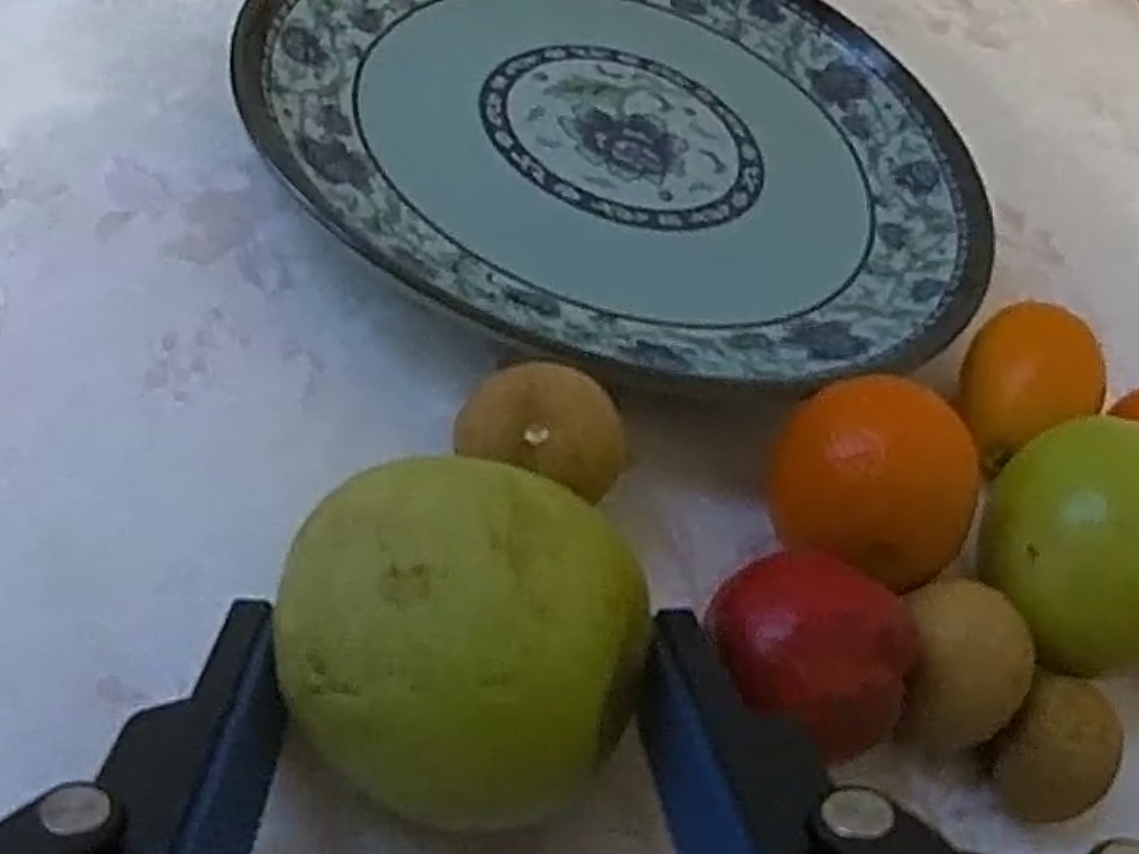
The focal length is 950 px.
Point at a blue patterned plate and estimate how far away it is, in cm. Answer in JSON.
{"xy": [613, 156], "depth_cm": 20.3}
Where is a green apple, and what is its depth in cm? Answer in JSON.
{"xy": [1099, 540], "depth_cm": 12.0}
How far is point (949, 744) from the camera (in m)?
0.122
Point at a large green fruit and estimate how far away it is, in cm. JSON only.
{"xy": [461, 638], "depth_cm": 9.3}
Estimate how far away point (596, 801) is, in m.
0.123
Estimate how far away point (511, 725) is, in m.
0.092
